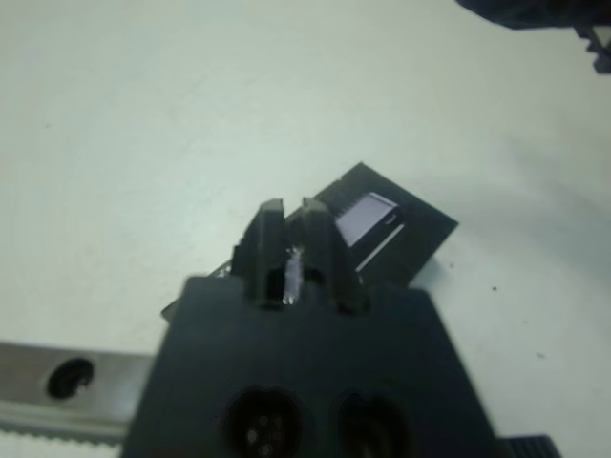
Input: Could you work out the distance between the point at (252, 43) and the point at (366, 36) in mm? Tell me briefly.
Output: Approximately 94 mm.
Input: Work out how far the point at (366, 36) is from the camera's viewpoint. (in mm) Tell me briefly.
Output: Depth: 232 mm.
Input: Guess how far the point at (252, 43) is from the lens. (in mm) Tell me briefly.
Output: 220 mm or so.
